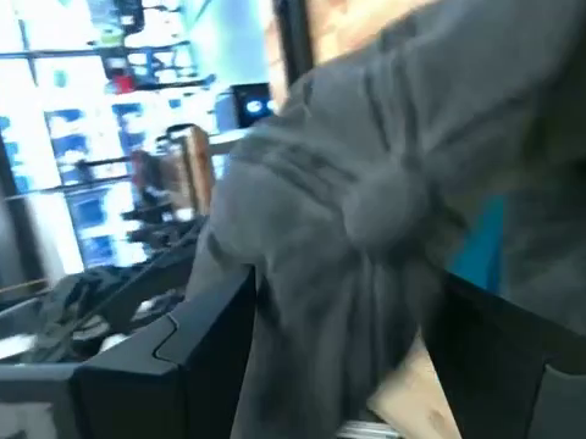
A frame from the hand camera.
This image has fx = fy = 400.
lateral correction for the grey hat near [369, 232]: right 0.4 cm
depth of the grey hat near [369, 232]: 9.3 cm
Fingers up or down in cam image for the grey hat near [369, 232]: up
